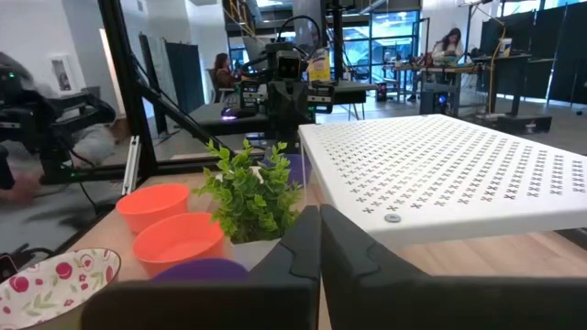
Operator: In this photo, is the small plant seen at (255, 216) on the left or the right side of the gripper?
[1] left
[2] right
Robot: 1
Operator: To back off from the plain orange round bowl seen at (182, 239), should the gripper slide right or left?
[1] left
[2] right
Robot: 2
